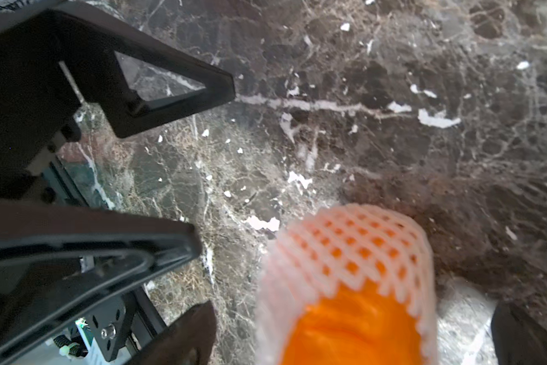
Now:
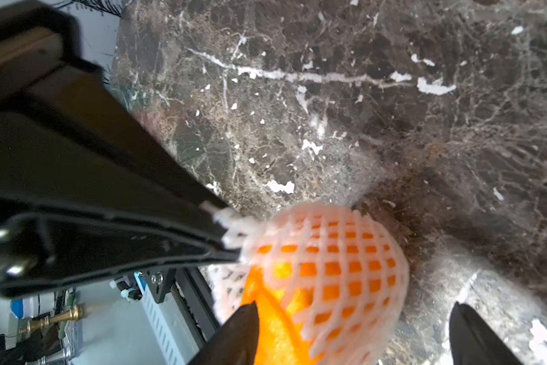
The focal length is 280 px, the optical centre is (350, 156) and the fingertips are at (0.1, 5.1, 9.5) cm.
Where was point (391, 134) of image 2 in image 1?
[390, 168]
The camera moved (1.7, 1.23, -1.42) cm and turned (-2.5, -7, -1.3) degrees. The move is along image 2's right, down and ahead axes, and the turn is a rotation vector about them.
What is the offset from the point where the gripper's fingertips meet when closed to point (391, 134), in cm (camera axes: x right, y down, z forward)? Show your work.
In image 1: (390, 168)
Lens distortion: small
With the camera's turn undone = (390, 168) rotated by (2.5, 7, 1.3) degrees = (425, 157)
Parallax in x = 425 - 391 = 34 px
Pixels from centre = 425 - 350 = 75 px
Depth = (focal length * move right - pixels from centre * move ahead) / parallax = (280 * 1.7 - 75 * (-1.42)) / 34 = (476 - (-106.5)) / 34 = 582.5 / 34 = 17.1 cm
Right of the camera = (x - centre x) * depth / focal length = (391 - 350) * 17.1 / 280 = 2.5 cm
Down from the camera = (y - centre y) * depth / focal length = (134 - 156) * 17.1 / 280 = -1.3 cm
From the fingertips = (right, down, depth) - fingertips = (2.5, -1.3, 17.1) - (0.1, 5.1, 9.5) = (2.4, -6.4, 7.6) cm
Between the fingers? no
